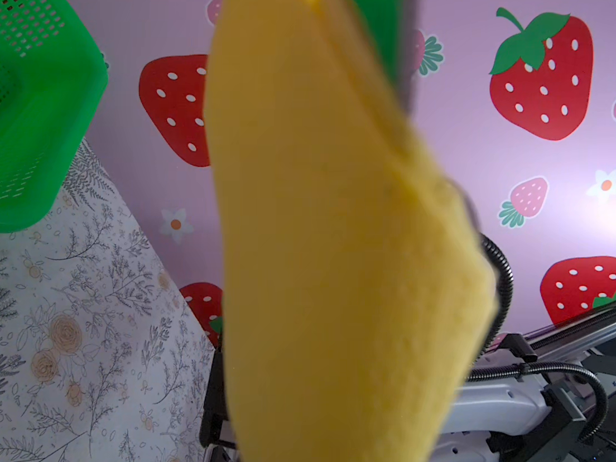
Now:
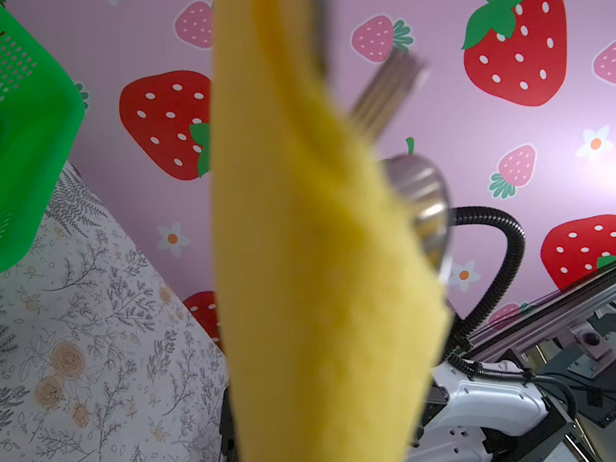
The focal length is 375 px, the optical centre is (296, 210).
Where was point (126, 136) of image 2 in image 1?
[142, 113]
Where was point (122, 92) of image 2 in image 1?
[144, 68]
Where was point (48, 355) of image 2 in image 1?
[47, 326]
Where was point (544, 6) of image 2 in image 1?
[574, 44]
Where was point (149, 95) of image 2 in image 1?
[171, 75]
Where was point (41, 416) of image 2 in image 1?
[34, 389]
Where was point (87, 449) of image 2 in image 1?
[78, 430]
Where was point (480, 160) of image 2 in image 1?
[494, 187]
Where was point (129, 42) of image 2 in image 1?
[158, 18]
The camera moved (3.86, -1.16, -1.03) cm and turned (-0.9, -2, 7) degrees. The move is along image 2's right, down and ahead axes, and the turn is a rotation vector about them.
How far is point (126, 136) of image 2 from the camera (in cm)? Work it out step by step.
Match in image 1: (142, 113)
Lens distortion: small
With the camera's turn undone = (142, 113) rotated by (0.9, 2, -7) degrees = (146, 127)
Parallax in x = 146 - 126 = 20 px
Pixels from centre = 146 - 296 = -150 px
Depth = (focal length * move right - pixels from centre * move ahead) / parallax = (375 * 3.86 - (-150) * (-1.03)) / 20 = (1447.5 - 154.5) / 20 = 1293 / 20 = 64.7 cm
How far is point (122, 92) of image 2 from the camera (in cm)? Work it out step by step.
Match in image 1: (144, 68)
Lens distortion: small, but non-square pixels can throw off triangulation
Estimated depth ~ 62.3 cm
